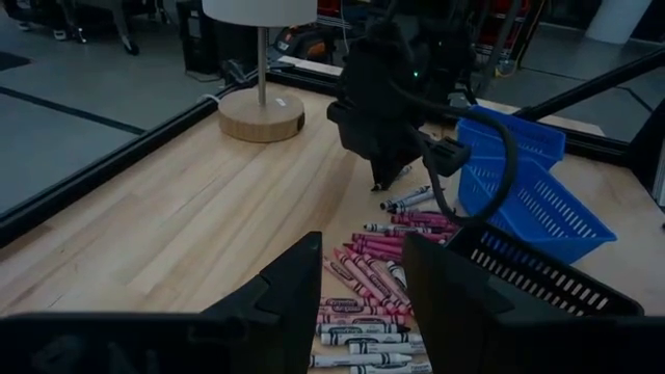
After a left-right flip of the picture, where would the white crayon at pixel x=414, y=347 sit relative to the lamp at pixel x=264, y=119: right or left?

Left.

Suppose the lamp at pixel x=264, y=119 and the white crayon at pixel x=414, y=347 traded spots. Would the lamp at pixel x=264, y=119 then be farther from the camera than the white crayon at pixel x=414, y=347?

No.

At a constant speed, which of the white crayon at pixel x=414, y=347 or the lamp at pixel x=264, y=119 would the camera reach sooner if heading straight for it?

The white crayon.

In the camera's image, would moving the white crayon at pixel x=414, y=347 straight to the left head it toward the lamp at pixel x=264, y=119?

Yes.

